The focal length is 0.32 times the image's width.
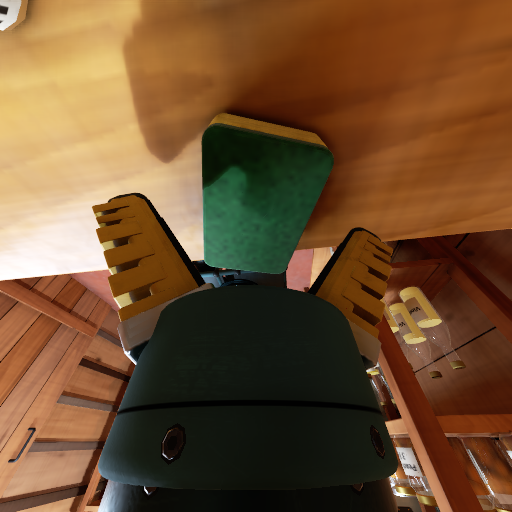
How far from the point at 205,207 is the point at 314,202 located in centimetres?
6.3

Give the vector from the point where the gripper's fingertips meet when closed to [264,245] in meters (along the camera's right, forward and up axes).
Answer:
(0.008, 0.014, -0.007)

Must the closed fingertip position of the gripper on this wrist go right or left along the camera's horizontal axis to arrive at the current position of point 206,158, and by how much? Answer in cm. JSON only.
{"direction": "left", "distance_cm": 2.2}

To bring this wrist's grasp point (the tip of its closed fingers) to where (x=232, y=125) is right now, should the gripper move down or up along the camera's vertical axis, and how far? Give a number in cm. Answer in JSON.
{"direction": "up", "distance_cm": 4.7}

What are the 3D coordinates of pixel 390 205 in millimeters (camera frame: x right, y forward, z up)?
(103, 146, 39)

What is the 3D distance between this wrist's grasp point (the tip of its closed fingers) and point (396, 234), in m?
0.134

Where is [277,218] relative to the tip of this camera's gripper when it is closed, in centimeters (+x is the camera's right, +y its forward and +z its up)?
(1.5, -0.2, 0.8)

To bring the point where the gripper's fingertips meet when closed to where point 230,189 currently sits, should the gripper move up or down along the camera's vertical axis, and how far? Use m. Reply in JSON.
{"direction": "up", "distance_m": 0.021}

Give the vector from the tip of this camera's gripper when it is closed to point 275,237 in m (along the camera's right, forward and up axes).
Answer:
(0.015, 0.009, -0.002)

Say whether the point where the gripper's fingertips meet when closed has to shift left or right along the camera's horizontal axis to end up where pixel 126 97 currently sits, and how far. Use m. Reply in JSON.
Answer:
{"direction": "left", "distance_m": 0.066}

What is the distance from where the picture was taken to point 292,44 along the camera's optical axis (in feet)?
0.283

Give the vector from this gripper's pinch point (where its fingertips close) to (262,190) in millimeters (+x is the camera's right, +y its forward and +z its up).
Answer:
(5, -15, 21)

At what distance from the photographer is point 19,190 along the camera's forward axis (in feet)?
0.446

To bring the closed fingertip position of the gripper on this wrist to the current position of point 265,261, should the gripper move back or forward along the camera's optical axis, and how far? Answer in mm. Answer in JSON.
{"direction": "forward", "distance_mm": 26}

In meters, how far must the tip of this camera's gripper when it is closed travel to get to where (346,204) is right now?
0.080

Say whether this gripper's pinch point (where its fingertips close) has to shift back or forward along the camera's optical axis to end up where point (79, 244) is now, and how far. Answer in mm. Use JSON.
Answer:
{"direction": "forward", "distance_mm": 56}

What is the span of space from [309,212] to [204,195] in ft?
0.201

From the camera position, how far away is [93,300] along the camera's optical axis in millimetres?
1732

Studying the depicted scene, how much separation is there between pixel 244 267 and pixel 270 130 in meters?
0.091

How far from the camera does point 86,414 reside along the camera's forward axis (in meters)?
1.613
